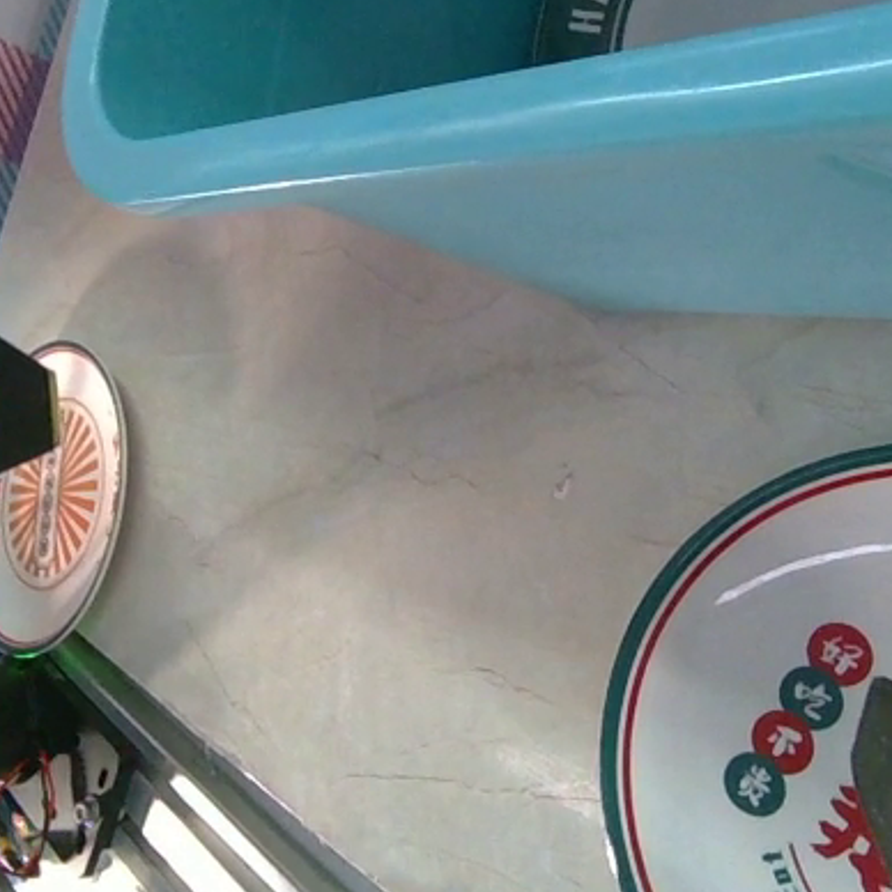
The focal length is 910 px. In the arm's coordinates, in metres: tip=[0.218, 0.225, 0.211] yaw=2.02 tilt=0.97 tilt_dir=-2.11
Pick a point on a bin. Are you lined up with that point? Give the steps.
Bin: pixel (311, 5)
Where the gripper would land if it went straight down: (876, 689)
Error right in the image ≈ -0.088 m
Error up in the image ≈ 0.184 m
Image right, in the arm's axes = (cos(yaw), sin(yaw)) = (cos(2.02), sin(2.02)) = (-0.434, 0.901)
Image up, in the arm's axes = (-sin(yaw), cos(yaw)) = (-0.901, -0.434)
Move = error right × image right + error up × image up = -0.088 × (-0.434, 0.901) + 0.184 × (-0.901, -0.434) = (-0.128, -0.159) m
Goal = tip + move = (0.218, 0.225) + (-0.128, -0.159) = (0.090, 0.066) m
Distance to move = √((-0.128)² + (-0.159)²) = 0.204 m
Lined up (within 0.02 m)? 0.204 ≥ 0.02, so no
